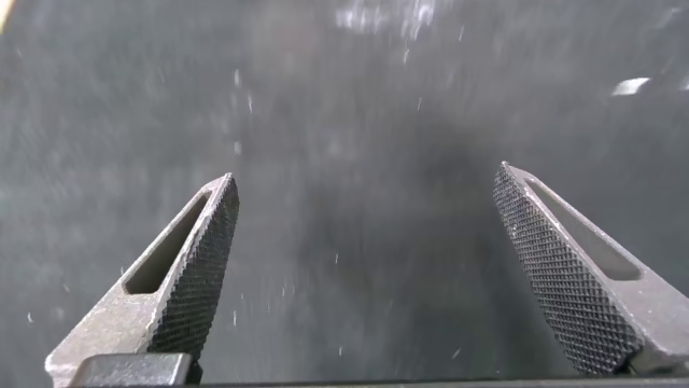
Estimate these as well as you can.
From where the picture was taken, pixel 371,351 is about 18.8 cm away.
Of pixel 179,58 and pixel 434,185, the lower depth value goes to pixel 434,185.
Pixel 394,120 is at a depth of 23.9 cm.
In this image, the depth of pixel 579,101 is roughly 23.6 cm.
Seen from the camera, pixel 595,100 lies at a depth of 23.6 cm.
